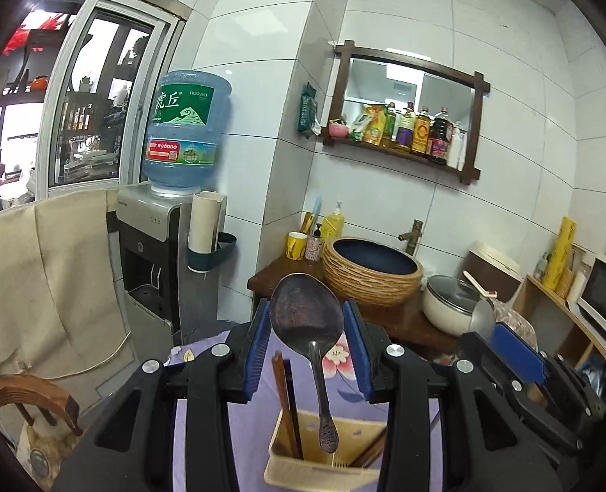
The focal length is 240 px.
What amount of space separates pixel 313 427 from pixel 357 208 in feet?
3.213

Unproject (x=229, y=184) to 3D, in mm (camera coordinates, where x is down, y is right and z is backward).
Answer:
(-221, -268, -821)

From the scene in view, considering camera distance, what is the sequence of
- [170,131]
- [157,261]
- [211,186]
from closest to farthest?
[170,131] < [157,261] < [211,186]

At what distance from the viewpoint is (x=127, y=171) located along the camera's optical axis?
2.315 ft

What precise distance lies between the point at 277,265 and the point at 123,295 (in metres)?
0.692

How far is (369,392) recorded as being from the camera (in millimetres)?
66

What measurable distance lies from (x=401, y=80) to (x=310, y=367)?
1193mm

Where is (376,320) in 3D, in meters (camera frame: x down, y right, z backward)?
(0.239, 0.234, -0.712)

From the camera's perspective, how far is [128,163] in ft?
2.293

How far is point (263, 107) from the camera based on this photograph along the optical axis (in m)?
0.705

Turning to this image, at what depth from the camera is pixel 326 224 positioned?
3.532 ft

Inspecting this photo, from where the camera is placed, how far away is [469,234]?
0.944 meters

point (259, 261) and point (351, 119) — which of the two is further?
point (351, 119)

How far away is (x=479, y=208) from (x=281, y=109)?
96.7 cm

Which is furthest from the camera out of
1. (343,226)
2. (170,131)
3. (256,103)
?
(343,226)

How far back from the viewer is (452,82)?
771 millimetres

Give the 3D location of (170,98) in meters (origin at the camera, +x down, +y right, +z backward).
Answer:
(-0.435, -0.394, -0.530)

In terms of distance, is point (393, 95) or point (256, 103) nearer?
point (256, 103)

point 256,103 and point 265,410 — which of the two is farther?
point 256,103

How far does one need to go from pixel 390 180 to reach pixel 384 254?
13.35 inches

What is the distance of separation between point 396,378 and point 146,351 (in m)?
1.161

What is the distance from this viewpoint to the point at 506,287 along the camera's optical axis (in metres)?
0.717

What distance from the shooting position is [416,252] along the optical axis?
1051 millimetres
